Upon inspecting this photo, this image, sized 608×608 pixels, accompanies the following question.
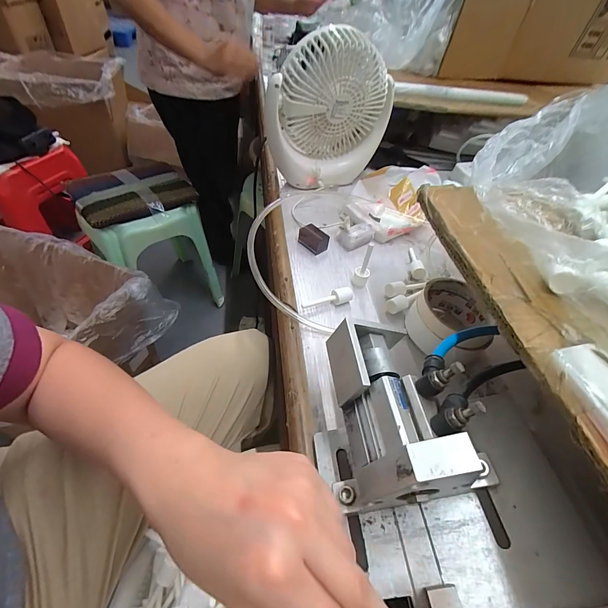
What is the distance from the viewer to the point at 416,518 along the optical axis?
8.81 inches

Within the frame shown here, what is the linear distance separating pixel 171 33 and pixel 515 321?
0.827m

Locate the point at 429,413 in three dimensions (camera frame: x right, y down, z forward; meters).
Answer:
(0.082, 0.071, 0.214)

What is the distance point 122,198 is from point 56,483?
839mm

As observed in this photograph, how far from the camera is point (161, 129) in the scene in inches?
63.05

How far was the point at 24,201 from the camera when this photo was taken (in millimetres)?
1030

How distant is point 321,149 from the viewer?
0.548m

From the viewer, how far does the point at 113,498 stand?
320mm

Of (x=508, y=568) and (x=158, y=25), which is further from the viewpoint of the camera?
(x=158, y=25)

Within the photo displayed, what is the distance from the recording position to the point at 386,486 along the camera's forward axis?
0.643 feet

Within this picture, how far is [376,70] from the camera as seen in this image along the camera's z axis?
47.3 cm

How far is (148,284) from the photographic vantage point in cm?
74.3

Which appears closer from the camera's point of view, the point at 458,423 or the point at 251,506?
the point at 251,506

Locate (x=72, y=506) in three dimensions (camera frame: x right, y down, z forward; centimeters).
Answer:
(-21.3, 18.6, 30.3)

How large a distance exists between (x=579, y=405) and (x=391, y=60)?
741mm

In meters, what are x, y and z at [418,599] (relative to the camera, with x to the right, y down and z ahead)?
(0.069, 0.179, 0.199)

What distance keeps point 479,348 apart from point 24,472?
1.503ft

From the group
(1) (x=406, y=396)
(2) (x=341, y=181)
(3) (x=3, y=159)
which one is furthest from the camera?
(3) (x=3, y=159)

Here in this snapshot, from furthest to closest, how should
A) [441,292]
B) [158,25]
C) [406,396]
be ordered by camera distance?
1. [158,25]
2. [441,292]
3. [406,396]

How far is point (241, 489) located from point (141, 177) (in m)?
1.074

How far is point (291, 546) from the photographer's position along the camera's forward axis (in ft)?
0.461

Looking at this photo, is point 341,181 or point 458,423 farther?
point 341,181

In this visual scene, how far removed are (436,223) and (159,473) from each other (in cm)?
28.7
